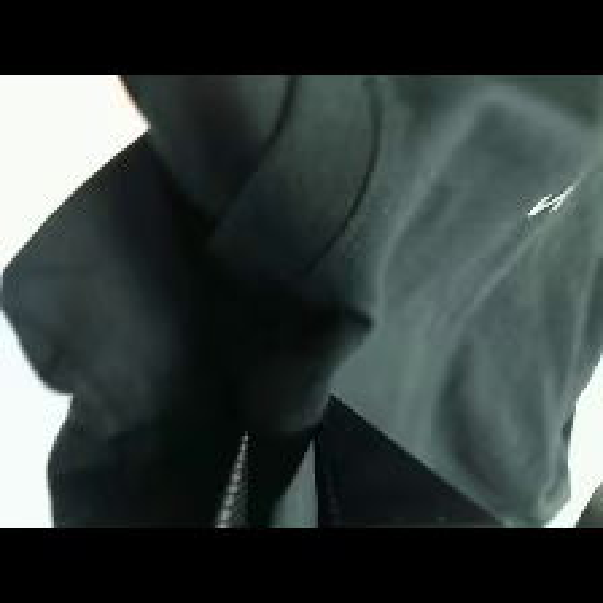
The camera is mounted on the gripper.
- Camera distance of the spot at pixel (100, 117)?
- about 0.192 m
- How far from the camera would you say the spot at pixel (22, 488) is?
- about 0.209 m
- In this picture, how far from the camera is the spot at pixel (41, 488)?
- about 0.213 m
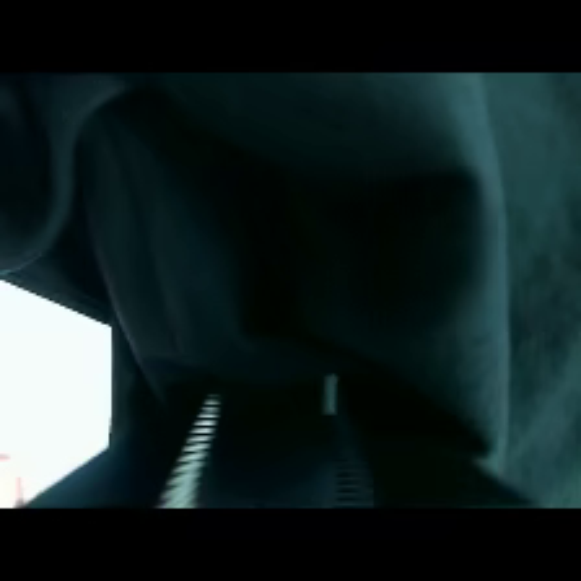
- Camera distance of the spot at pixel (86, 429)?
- about 0.228 m
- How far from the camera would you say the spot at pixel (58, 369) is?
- about 0.220 m
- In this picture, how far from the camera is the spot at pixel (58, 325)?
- about 0.217 m
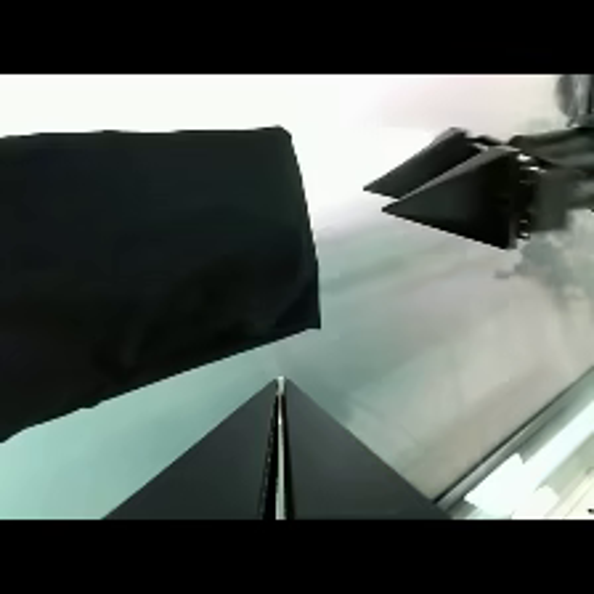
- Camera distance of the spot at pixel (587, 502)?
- about 0.852 m
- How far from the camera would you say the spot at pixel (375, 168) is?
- about 0.697 m
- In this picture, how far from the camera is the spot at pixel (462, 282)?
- about 0.783 m
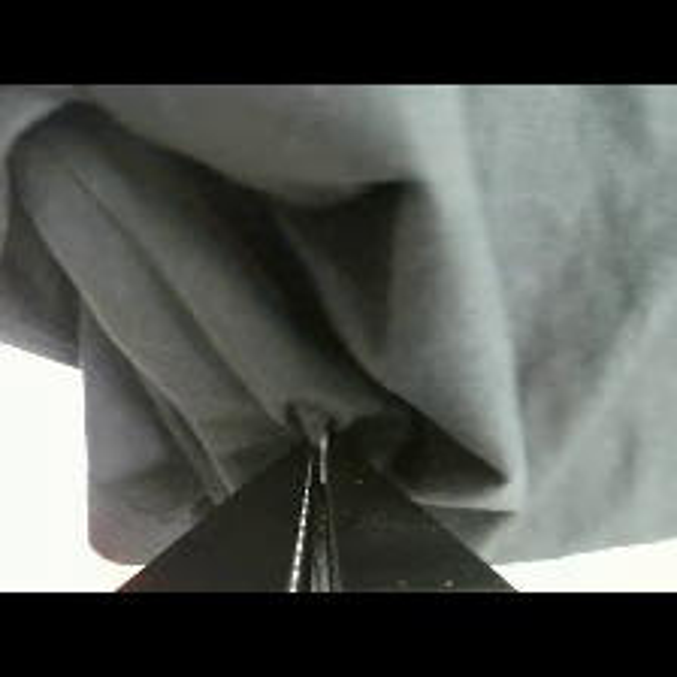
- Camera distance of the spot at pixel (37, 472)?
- about 0.230 m
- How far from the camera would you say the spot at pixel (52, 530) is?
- about 0.236 m
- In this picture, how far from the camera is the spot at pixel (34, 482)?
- about 0.231 m
